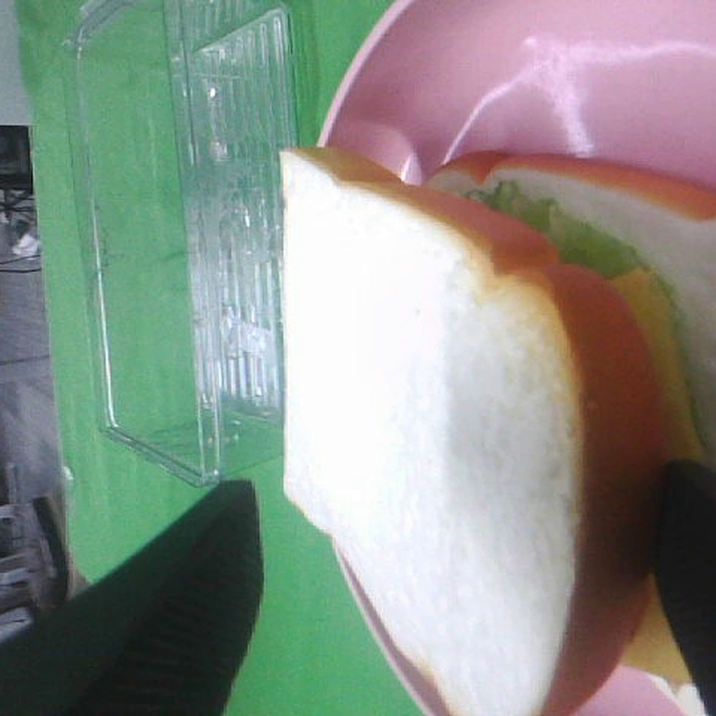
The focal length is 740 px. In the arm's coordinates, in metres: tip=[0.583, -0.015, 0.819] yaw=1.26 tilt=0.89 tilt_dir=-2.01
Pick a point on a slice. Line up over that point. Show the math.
Slice: at (418, 466)
Spot straight below the gripper: (496, 504)
Gap right in the image ≈ -0.023 m
Gap up in the image ≈ -0.001 m
Image right, in the arm's axes = (cos(yaw), sin(yaw)) = (cos(1.26), sin(1.26)) = (0.306, 0.952)
Image up, in the arm's axes = (-sin(yaw), cos(yaw)) = (-0.952, 0.306)
Move = gap right * image right + gap up * image up = -0.023 * (0.306, 0.952) + (-0.001) * (-0.952, 0.306) = (-0.006, -0.022) m
Goal = tip + move = (0.583, -0.015) + (-0.006, -0.022) = (0.577, -0.037) m
Distance to move = sqrt((-0.006)^2 + (-0.022)^2) = 0.023 m
Lined up already (within 0.02 m)? 0.023 >= 0.02, so no
